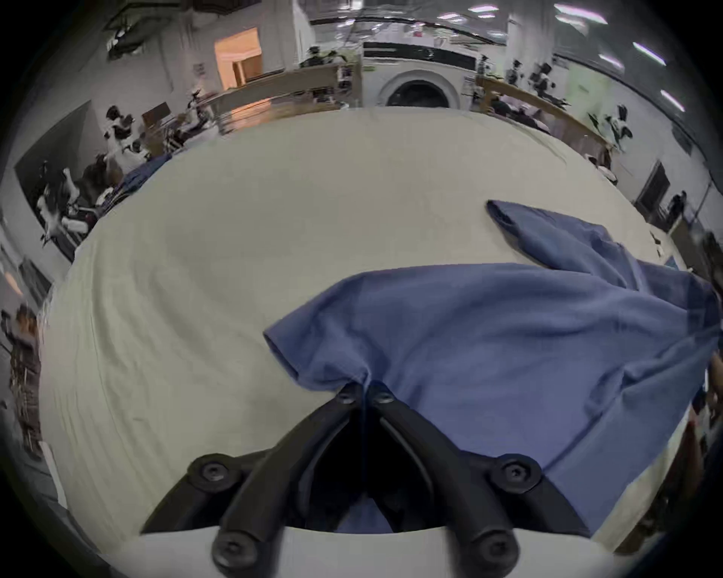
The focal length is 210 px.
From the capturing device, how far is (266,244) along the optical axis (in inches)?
6.80

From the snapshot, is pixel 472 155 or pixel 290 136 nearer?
pixel 472 155

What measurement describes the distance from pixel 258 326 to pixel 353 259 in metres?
0.084

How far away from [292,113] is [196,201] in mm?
1337

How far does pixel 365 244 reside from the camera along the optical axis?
16.8 centimetres

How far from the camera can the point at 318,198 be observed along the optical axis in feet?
0.673

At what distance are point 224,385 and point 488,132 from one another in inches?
25.68

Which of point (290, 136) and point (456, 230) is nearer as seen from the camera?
point (456, 230)

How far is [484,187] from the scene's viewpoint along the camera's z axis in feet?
0.712

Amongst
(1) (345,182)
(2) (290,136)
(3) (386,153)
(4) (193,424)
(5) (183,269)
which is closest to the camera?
(4) (193,424)

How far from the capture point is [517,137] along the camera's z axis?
0.383 m

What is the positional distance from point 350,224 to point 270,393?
14.6 centimetres

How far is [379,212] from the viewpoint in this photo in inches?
7.45

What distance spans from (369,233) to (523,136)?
2.154 ft

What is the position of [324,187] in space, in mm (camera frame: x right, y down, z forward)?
(-41, -112, 216)

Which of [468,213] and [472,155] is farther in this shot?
[472,155]

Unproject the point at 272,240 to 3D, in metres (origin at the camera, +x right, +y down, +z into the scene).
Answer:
(-0.078, -0.044, 0.175)

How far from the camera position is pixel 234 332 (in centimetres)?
13.1

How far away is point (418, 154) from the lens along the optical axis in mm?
263

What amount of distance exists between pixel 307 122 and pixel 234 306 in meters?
0.503

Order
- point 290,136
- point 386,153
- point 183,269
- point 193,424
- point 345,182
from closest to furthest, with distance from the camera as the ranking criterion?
point 193,424 < point 183,269 < point 345,182 < point 386,153 < point 290,136

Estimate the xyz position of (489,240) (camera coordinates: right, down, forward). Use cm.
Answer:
(11.7, -4.5, 17.1)

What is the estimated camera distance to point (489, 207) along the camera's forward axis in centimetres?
19.3
